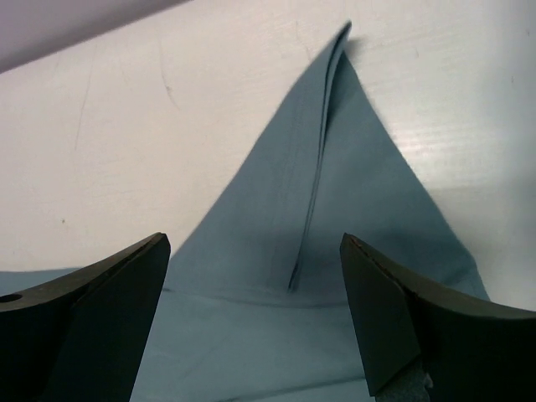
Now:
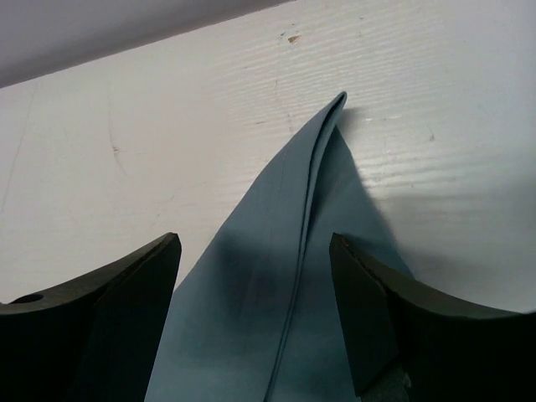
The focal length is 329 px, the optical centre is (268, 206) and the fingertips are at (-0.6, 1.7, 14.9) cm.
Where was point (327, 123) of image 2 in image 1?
[335, 53]
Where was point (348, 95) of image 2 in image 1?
[353, 25]
